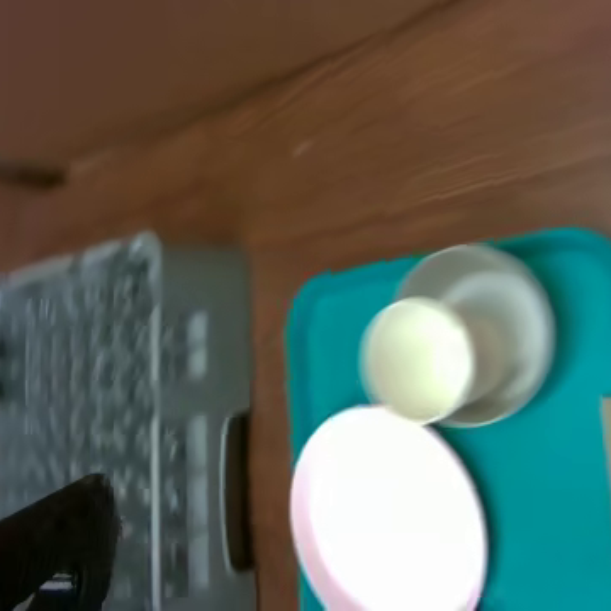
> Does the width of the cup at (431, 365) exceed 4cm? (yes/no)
yes
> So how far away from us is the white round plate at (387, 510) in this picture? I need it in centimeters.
44.7cm
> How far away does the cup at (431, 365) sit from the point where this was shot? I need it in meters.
0.338m
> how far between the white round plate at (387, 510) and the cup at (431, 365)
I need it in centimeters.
17.2cm
